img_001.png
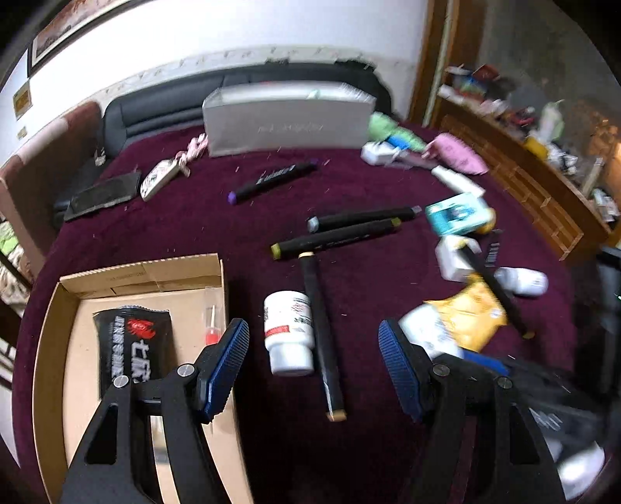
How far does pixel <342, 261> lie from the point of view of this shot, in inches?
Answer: I'd say 9.0 inches.
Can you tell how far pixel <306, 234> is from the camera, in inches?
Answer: Looks like 9.8 inches.
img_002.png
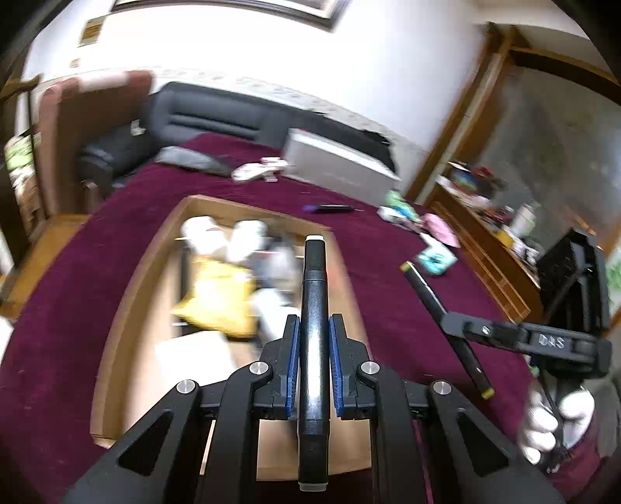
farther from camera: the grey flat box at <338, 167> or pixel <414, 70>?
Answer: The farther one is pixel <414, 70>.
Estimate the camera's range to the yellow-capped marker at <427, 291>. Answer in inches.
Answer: Estimated at 7.7 inches.
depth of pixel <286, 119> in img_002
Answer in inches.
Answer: It's roughly 51.4 inches from the lens.
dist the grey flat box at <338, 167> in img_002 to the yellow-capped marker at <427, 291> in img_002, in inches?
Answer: 16.7 inches or so.
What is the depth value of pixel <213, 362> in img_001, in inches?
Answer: I'd say 3.0 inches.
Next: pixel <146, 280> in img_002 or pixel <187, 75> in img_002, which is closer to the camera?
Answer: It's pixel <146, 280> in img_002.
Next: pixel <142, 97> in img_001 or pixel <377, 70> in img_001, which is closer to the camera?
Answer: Pixel <142, 97> in img_001.
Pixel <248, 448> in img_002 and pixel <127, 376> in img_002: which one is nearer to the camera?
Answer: Pixel <248, 448> in img_002 is closest.
